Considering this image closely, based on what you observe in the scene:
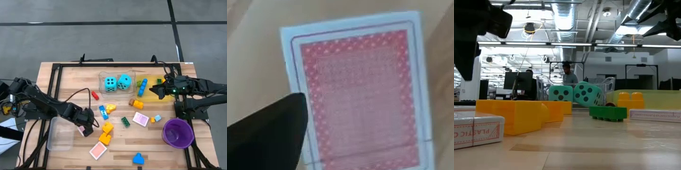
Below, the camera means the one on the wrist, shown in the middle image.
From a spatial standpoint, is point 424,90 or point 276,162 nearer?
point 276,162

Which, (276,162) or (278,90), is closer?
(276,162)

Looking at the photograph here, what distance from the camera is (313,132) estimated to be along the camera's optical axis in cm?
16.6

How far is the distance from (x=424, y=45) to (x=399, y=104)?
3.6 centimetres

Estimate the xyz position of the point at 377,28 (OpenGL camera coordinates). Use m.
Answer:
(0.018, 0.027, -0.153)

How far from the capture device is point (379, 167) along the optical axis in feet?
0.574

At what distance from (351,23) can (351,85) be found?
1.17 inches

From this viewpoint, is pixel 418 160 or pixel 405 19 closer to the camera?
pixel 405 19

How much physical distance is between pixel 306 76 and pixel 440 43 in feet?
0.245

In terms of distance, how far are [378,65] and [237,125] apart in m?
0.087

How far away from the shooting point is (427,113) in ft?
0.550

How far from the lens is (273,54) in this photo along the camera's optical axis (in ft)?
0.566

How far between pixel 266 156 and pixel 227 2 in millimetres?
104

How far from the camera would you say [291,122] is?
0.317 ft

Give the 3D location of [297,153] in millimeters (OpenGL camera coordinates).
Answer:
(-12, -20, -103)

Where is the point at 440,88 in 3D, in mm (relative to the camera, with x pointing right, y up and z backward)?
(57, -2, -182)

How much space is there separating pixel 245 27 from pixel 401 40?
7.7cm

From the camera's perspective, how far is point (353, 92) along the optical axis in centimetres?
16.1

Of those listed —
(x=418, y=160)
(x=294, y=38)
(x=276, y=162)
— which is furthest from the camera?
(x=418, y=160)

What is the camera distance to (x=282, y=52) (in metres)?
0.172

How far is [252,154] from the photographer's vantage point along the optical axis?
0.078 meters

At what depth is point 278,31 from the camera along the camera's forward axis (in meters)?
0.169

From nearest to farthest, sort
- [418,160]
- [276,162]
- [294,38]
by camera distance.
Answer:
[276,162] < [294,38] < [418,160]
